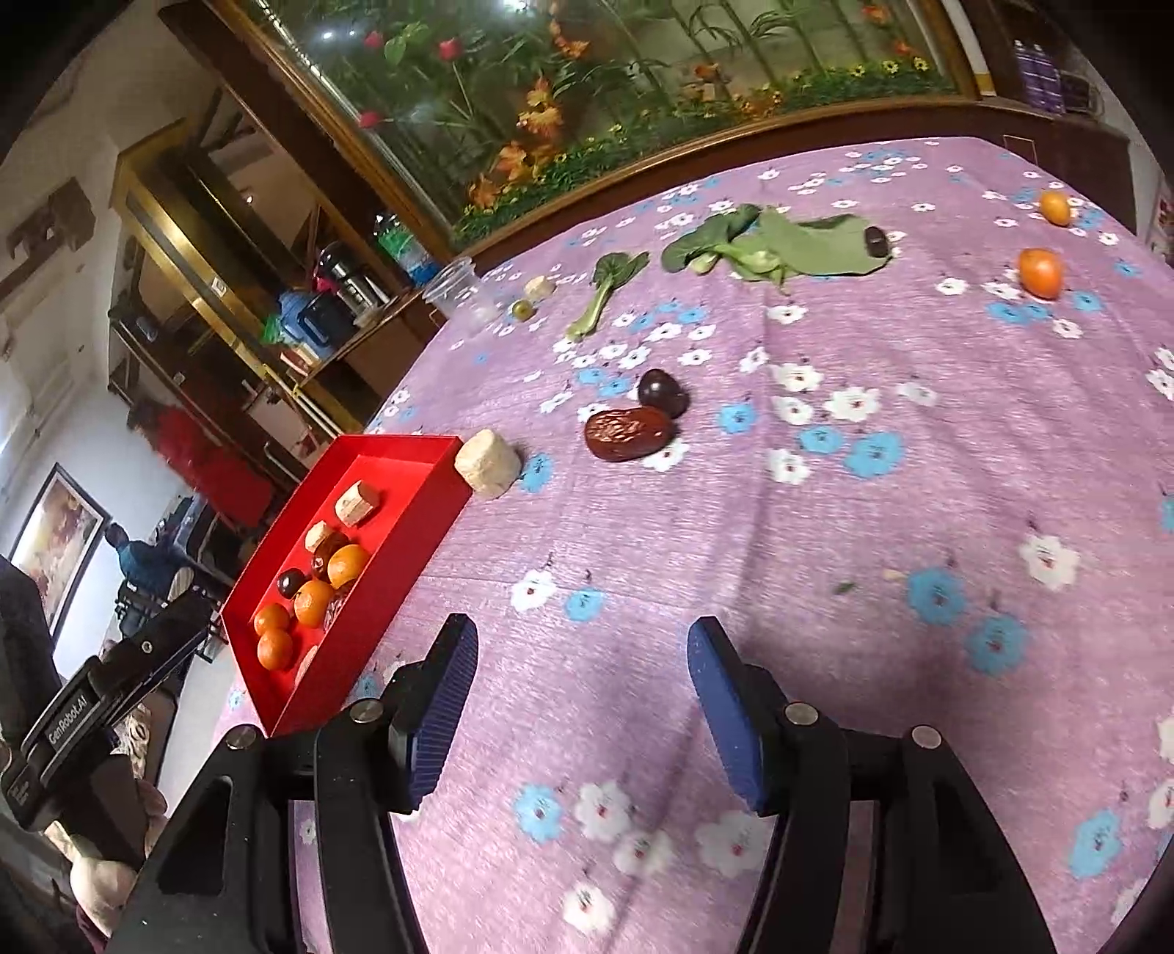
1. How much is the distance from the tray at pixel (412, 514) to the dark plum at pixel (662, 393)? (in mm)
Best guess: 165 mm.
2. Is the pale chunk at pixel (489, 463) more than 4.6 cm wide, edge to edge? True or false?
false
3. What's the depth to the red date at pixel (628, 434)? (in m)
Roughly 0.220 m.
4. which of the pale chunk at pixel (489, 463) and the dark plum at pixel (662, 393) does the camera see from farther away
Farther: the pale chunk
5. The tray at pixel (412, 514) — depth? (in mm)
Maybe 266 mm.
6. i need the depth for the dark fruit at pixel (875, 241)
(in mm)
Its depth is about 221 mm.
